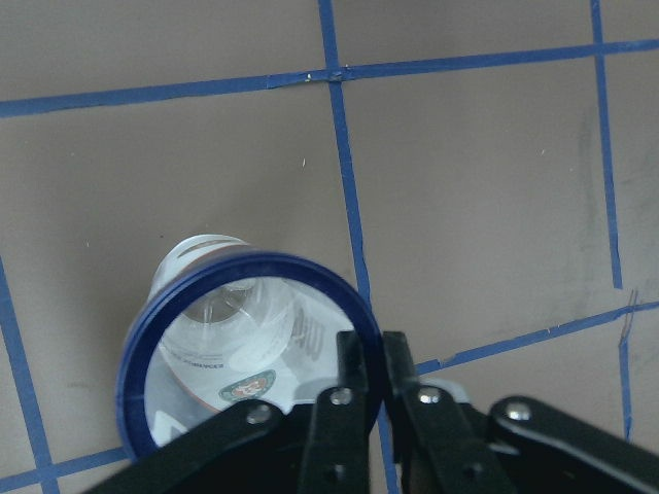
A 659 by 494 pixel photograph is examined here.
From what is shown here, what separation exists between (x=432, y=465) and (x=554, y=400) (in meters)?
0.408

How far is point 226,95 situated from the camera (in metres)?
0.335

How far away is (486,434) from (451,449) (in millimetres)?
24

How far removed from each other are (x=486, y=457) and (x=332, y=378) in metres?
0.055

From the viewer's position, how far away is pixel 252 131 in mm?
342

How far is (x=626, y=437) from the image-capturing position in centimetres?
46.3

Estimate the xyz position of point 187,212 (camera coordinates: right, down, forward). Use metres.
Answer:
(-0.104, -0.023, 0.334)

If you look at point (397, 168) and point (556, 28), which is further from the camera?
point (556, 28)

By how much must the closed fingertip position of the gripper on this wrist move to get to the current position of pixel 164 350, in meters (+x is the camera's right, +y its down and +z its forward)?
(-0.072, -0.002, 0.008)

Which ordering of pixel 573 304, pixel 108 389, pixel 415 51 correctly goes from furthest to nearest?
pixel 573 304, pixel 415 51, pixel 108 389

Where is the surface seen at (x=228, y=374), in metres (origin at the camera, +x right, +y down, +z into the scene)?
(-0.049, 0.057, 0.214)

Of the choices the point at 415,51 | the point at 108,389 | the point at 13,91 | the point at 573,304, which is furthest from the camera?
the point at 573,304

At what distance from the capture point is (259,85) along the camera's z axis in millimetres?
340

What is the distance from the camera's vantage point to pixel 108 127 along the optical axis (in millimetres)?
316

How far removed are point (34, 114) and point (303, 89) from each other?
0.176 m

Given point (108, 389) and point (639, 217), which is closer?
point (108, 389)

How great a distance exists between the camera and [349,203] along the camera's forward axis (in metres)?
0.366

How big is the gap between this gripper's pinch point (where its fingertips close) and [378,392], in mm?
11

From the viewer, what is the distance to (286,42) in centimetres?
34.3

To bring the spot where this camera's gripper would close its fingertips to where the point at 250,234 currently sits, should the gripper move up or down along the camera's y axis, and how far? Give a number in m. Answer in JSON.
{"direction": "up", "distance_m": 0.047}

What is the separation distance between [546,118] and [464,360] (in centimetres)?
21.6

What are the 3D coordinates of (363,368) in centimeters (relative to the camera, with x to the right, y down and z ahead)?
(0.7, 3.4, 13.3)

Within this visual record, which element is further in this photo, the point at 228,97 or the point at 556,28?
the point at 556,28

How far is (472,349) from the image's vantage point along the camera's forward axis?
1.332 feet

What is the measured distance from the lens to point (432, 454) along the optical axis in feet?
0.282

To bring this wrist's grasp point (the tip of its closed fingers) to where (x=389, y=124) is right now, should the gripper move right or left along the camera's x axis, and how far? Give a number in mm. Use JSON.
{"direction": "right", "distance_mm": 28}

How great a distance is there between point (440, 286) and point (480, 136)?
0.416ft
